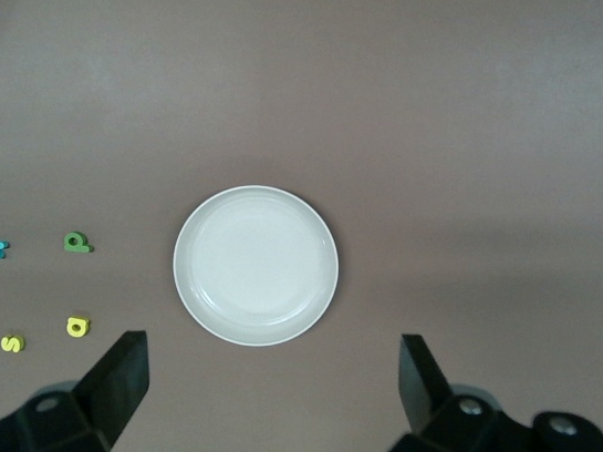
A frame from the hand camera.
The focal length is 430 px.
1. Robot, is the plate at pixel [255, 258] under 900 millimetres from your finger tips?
yes
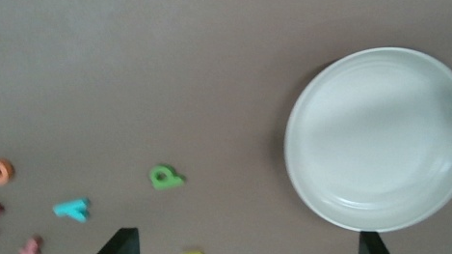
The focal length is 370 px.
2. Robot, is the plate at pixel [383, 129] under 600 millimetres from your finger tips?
yes
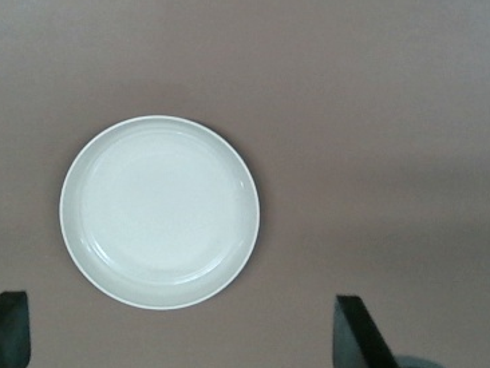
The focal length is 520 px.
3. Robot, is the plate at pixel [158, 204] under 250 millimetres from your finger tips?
no
